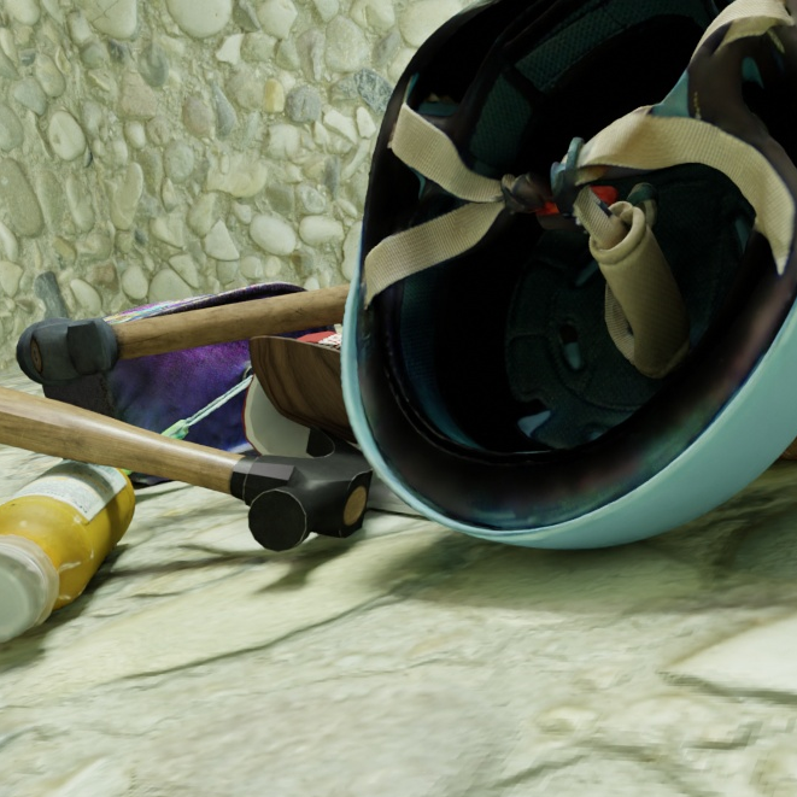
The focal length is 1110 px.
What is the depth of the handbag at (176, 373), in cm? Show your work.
Edge pixels: (17, 359), (299, 288)
True span ~ 23.4 cm
Span in the image = sqrt((299 - 17)**2 + (359 - 288)**2) = 291 px
Depth = focal length * true span / span in the image = 1110 * 23.4 / 291 = 89.3 cm
